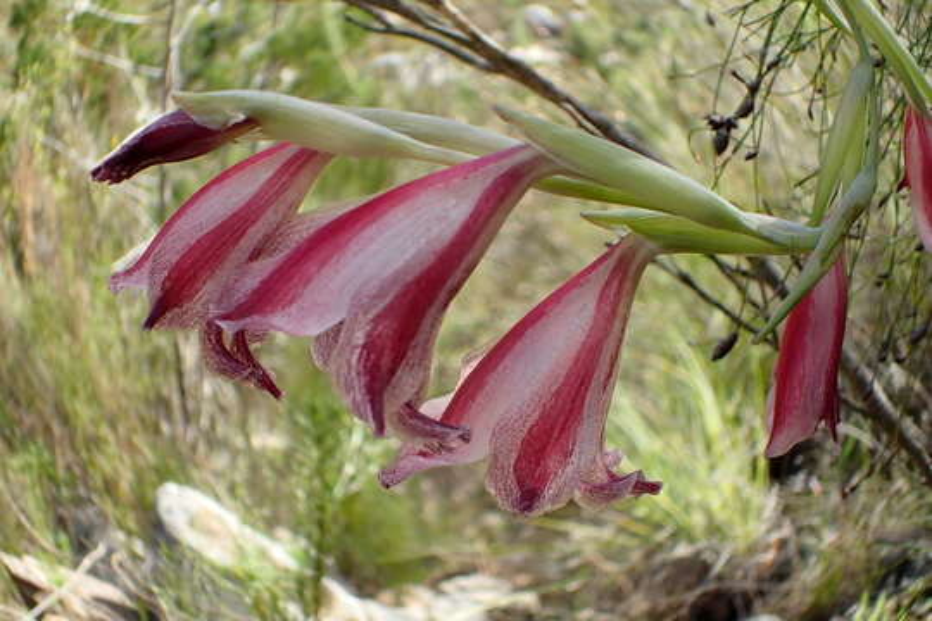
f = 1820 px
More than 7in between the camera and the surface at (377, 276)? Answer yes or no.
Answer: Yes
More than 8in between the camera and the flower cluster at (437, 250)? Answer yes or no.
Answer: Yes
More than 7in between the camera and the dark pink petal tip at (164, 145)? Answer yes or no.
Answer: Yes
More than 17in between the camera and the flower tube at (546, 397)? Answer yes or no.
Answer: No
